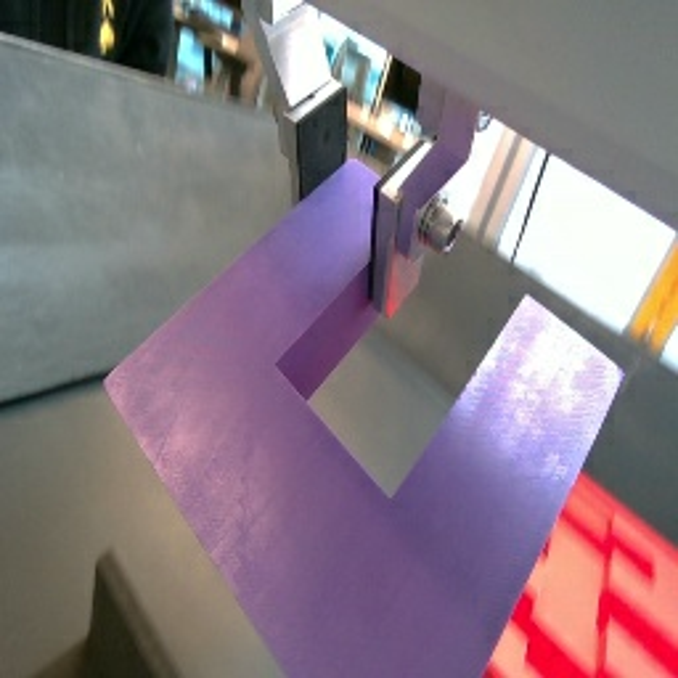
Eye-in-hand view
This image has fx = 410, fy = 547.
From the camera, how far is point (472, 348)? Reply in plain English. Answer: The distance from the camera to point (472, 348) comes out to 50.3 cm.
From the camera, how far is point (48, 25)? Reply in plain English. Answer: The distance from the camera to point (48, 25) comes out to 76.0 cm.
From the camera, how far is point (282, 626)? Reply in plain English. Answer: The distance from the camera to point (282, 626) comes out to 8.1 cm.
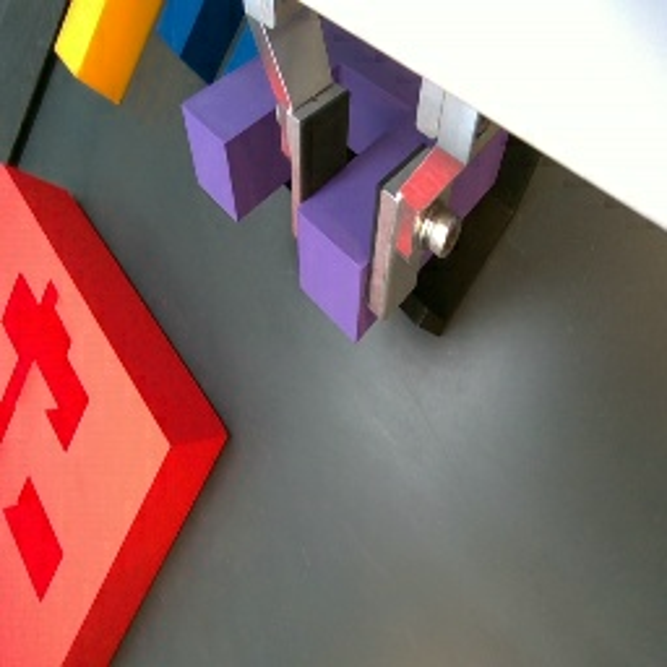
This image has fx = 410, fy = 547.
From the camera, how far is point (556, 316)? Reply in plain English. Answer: The distance from the camera to point (556, 316) comes out to 18.9 cm.
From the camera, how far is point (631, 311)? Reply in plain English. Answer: The distance from the camera to point (631, 311) comes out to 17.7 cm.
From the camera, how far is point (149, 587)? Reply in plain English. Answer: The distance from the camera to point (149, 587) comes out to 28.6 cm.
